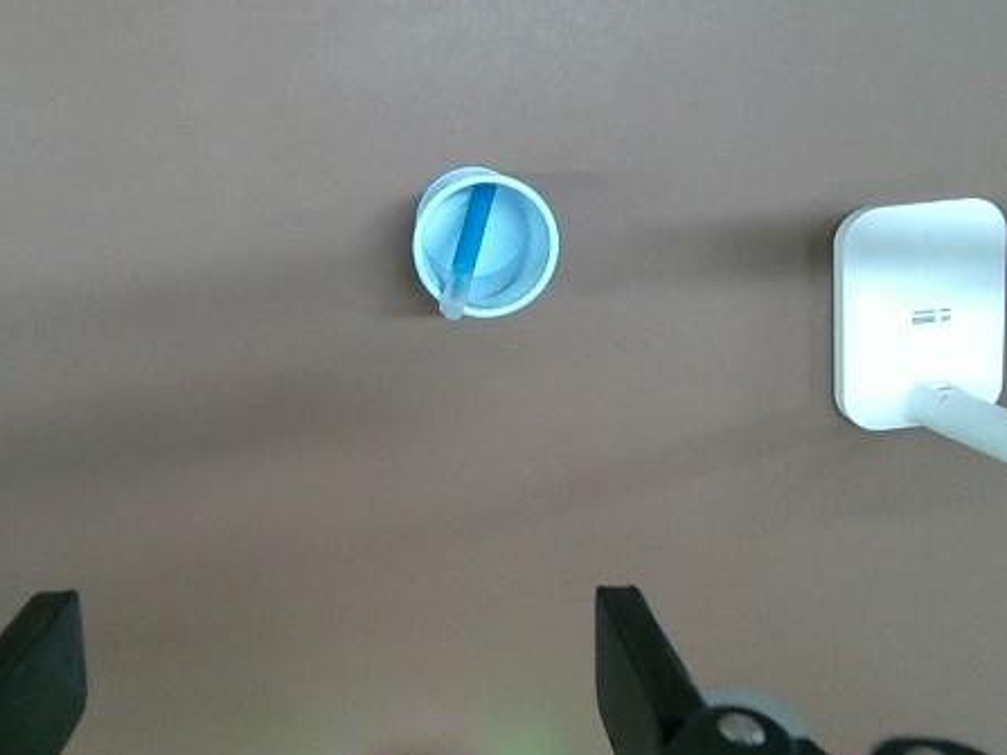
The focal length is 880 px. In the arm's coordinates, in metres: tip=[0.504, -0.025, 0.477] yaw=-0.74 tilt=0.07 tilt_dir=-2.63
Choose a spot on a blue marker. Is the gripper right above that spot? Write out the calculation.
Blue marker: pixel (478, 203)
Spot straight below the gripper: (389, 249)
Offset right in the image ≈ 0.060 m
Offset up in the image ≈ 0.038 m
Image right, in the arm's axes = (cos(yaw), sin(yaw)) = (cos(-0.74), sin(-0.74)) = (0.738, -0.674)
Image up, in the arm's axes = (-sin(yaw), cos(yaw)) = (0.674, 0.738)
Move = offset right * image right + offset up * image up = 0.060 * (0.738, -0.674) + 0.038 * (0.674, 0.738) = (0.070, -0.012) m
New position = tip + move = (0.504, -0.025) + (0.070, -0.012) = (0.574, -0.037) m
Distance to move = sqrt(0.070^2 + (-0.012)^2) = 0.071 m
Lined up (within 0.02 m)? 0.071 >= 0.02, so no
